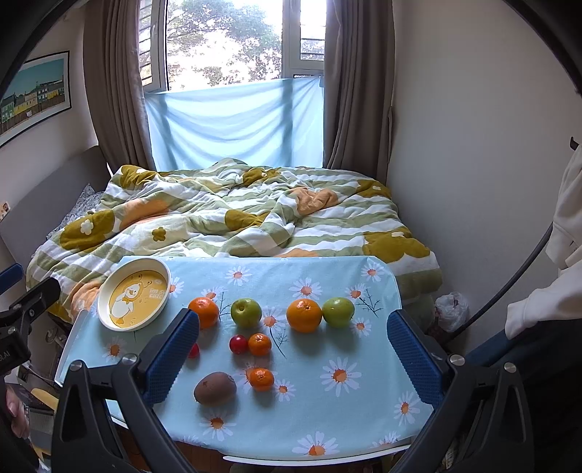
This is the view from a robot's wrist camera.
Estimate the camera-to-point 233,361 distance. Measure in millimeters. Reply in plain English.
Somewhere near 321 millimetres.
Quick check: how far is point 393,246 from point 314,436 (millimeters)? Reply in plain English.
576 millimetres
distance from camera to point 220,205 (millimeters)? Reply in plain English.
The depth is 932 millimetres.
